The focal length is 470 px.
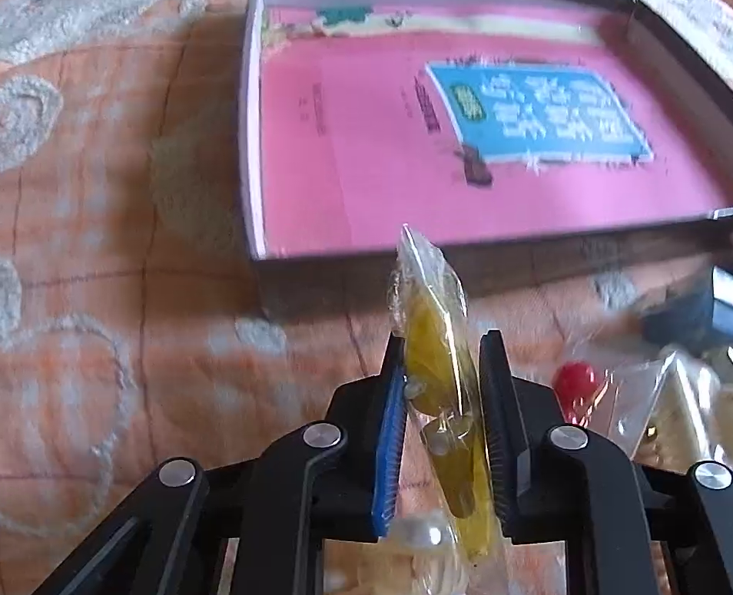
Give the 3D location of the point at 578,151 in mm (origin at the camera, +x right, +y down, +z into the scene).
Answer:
(110, -75, 221)

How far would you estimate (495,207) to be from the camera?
0.199m

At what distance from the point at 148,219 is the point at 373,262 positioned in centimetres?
10.6

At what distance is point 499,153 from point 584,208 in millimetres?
49

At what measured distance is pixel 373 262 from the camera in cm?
14.0

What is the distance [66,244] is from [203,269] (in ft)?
0.228

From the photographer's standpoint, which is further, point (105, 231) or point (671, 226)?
point (105, 231)

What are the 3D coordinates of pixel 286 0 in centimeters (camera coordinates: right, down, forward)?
(-5.9, -18.8, 26.0)

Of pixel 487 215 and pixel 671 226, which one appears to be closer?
pixel 671 226

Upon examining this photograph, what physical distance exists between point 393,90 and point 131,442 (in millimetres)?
201

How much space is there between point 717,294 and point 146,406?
0.209 m

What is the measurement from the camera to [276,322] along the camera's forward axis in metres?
0.162

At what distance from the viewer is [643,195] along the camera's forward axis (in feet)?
0.699

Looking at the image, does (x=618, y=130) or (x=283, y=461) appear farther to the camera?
(x=618, y=130)

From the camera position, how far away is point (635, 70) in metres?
0.282

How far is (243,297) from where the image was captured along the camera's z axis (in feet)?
0.545

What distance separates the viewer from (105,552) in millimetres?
56

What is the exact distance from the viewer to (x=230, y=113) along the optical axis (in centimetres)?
21.5

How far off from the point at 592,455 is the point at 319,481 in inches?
1.77

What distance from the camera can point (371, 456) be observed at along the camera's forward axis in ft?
0.251

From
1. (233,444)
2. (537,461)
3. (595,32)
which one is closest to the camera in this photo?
(537,461)

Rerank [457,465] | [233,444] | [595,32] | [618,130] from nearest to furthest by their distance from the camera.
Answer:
[457,465] < [233,444] < [618,130] < [595,32]

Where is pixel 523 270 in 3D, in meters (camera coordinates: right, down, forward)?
(0.057, -0.009, 0.165)
